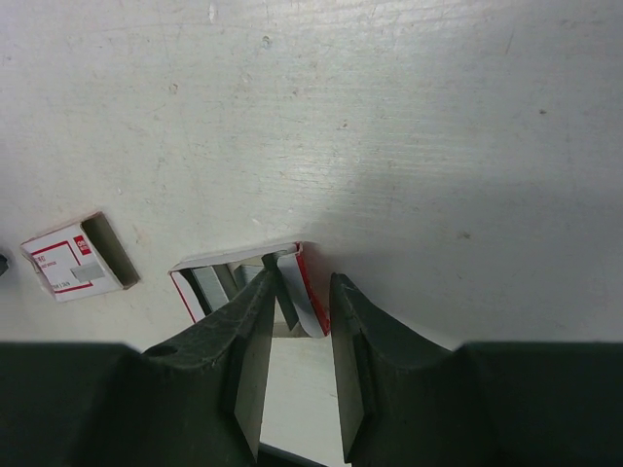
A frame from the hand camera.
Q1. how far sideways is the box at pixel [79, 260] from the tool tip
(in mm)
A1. I'd say 115mm to the left.

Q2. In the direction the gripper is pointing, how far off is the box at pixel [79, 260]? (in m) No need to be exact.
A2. Around 0.03m forward.

